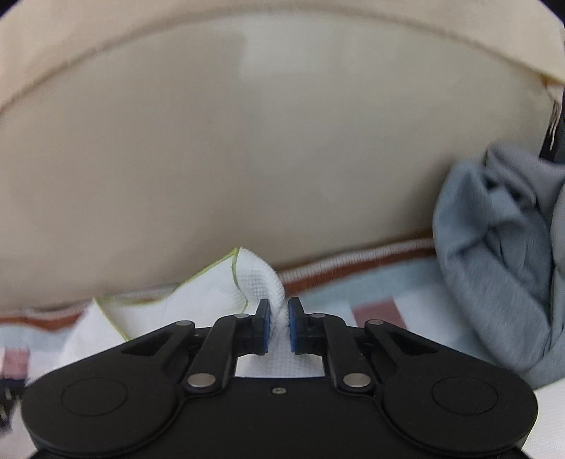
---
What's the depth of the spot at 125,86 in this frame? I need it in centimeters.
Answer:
About 12.1 centimetres.
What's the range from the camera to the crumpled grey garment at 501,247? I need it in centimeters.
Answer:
About 21.3 centimetres.
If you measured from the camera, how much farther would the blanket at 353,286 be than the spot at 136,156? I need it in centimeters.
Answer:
About 8.3 centimetres.
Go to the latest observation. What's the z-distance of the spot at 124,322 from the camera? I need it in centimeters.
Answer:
About 20.4 centimetres.
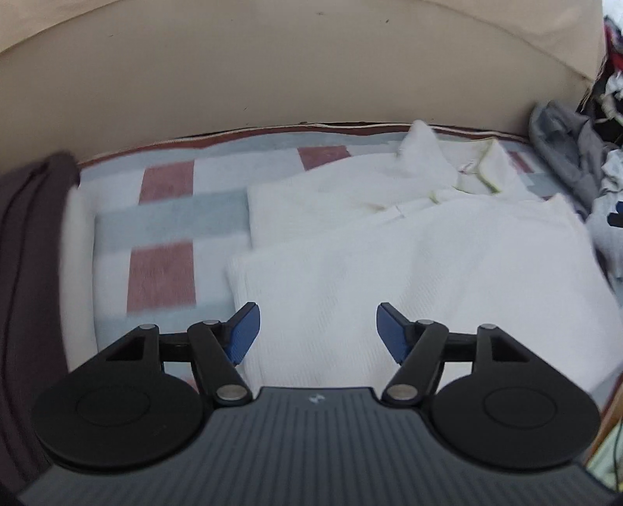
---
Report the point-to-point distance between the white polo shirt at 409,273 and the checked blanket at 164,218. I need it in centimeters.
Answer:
About 26.0 centimetres.
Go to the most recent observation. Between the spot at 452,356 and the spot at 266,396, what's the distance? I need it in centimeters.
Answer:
About 7.1 centimetres.
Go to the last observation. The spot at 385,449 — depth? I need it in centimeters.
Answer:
About 4.4 centimetres.
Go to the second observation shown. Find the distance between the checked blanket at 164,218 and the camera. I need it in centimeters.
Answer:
About 28.0 centimetres.
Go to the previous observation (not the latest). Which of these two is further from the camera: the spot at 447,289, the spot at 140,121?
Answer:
The spot at 447,289.
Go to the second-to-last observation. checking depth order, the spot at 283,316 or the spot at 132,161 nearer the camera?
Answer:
The spot at 283,316.
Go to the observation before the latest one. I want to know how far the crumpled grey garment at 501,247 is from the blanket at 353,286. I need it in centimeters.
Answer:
About 18.4 centimetres.
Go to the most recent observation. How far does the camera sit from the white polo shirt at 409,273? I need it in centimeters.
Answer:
About 27.4 centimetres.
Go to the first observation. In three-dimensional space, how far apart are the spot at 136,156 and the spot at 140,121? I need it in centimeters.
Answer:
About 2.5 centimetres.
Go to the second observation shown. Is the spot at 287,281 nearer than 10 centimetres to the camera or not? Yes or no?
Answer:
No.
